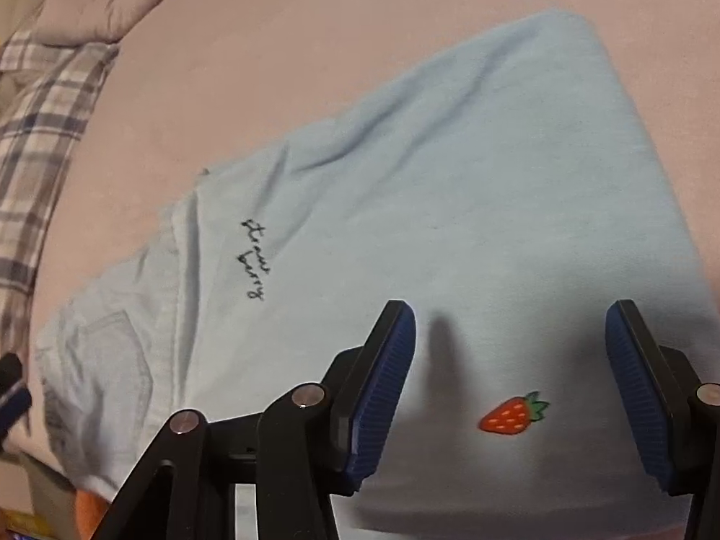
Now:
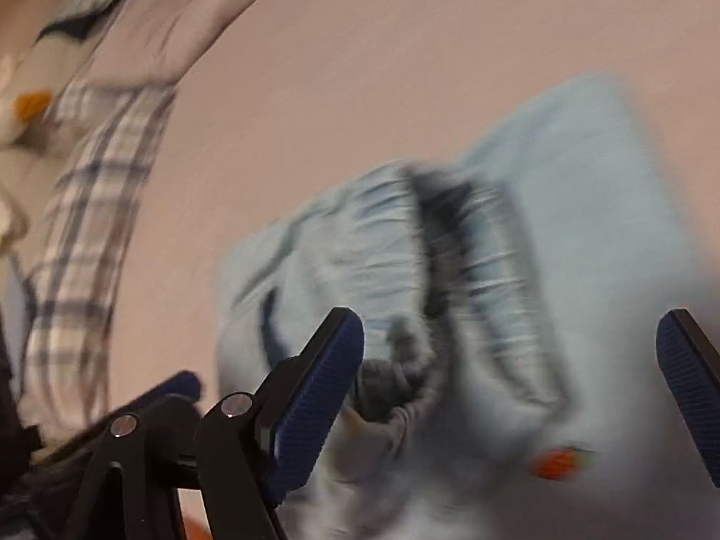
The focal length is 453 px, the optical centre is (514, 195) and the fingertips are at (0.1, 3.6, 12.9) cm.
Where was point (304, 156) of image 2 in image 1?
[243, 104]
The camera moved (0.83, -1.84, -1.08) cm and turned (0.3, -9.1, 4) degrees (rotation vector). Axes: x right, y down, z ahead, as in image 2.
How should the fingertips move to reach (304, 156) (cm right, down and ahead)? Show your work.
In image 1: (243, 104)
Lens distortion: too large to triangulate
Estimated depth ≈ 27.1 cm
Right of the camera ≈ -13.7 cm
Down from the camera ≈ -2.5 cm
Offset = (right, down, depth) - fingertips = (-13.7, -2.5, 27.1) - (0.1, 3.6, 12.9) = (-13.8, -6.1, 14.2) cm
Between the fingers? no
